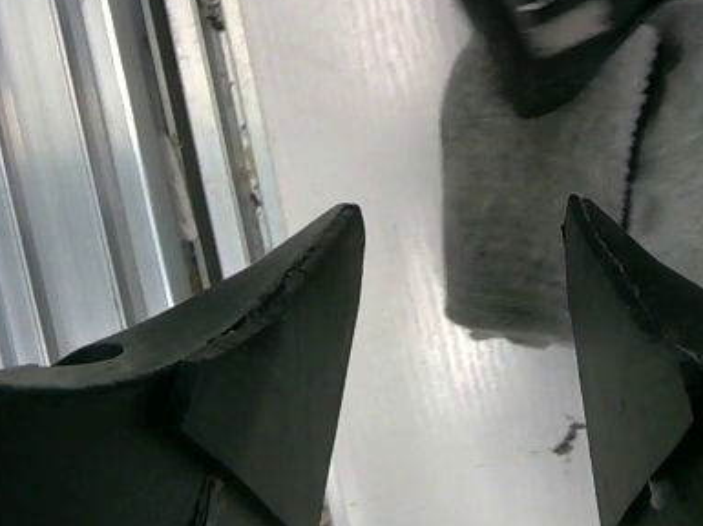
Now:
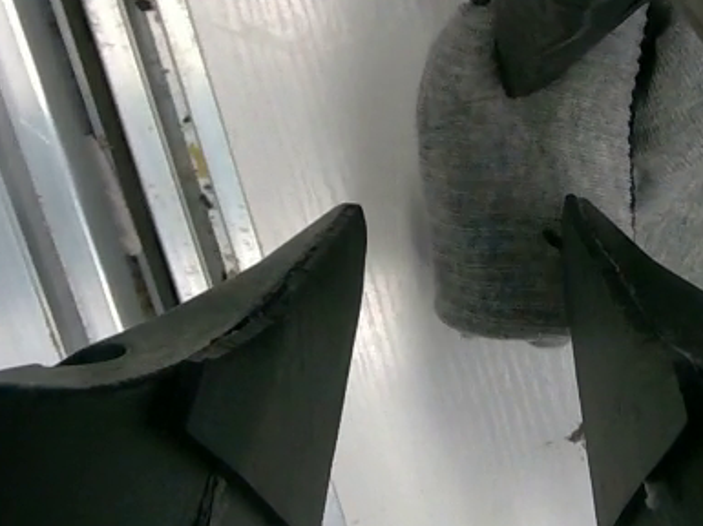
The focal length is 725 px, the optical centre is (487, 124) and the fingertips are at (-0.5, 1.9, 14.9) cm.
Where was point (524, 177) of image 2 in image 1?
[523, 185]
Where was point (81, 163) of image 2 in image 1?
[152, 157]
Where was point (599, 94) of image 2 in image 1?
[601, 118]
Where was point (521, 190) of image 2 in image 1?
[518, 197]
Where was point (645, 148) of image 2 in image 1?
[651, 176]
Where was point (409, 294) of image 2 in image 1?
[428, 298]
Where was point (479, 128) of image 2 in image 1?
[485, 140]
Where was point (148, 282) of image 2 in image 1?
[201, 267]
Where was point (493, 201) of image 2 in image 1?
[491, 205]
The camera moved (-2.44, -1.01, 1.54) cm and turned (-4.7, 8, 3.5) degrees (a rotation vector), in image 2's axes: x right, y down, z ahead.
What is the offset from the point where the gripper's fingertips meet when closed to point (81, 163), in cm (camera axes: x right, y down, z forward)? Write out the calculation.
Match in image 1: (152, 157)
Lens distortion: small
Without the rotation = (152, 157) rotated by (4.7, -8, -3.5) degrees = (22, 123)
Parallax in x = 22 - 81 = -59 px
Pixels from centre = 22 - 487 = -465 px
Depth = (focal length * move right - pixels from centre * move ahead) / parallax = (725 * (-2.44) - (-465) * 1.54) / (-59) = (-1769 - (-716.1)) / (-59) = -1052.9 / (-59) = 17.8 cm
Right of the camera = (x - centre x) * depth / focal length = (81 - 487) * 17.8 / 725 = -10.0 cm
Down from the camera = (y - centre y) * depth / focal length = (163 - 124) * 17.8 / 725 = 1.0 cm
Offset = (right, down, depth) - fingertips = (-10.0, 1.0, 17.8) - (-0.5, 1.9, 14.9) = (-9.5, -0.9, 2.9) cm
Between the fingers? no
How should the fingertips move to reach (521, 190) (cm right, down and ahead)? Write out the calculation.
Match in image 1: (518, 197)
Lens distortion: small
Without the rotation = (518, 197) rotated by (4.7, -8, -3.5) degrees = (419, 138)
Parallax in x = 419 - 521 = -102 px
Pixels from centre = 419 - 487 = -68 px
Depth = (focal length * move right - pixels from centre * move ahead) / parallax = (725 * (-2.44) - (-68) * 1.54) / (-102) = (-1769 - (-104.72)) / (-102) = -1664.28 / (-102) = 16.3 cm
Right of the camera = (x - centre x) * depth / focal length = (521 - 487) * 16.3 / 725 = 0.8 cm
Down from the camera = (y - centre y) * depth / focal length = (190 - 124) * 16.3 / 725 = 1.5 cm
Offset = (right, down, depth) - fingertips = (0.8, 1.5, 16.3) - (-0.5, 1.9, 14.9) = (1.3, -0.4, 1.4) cm
Between the fingers? maybe
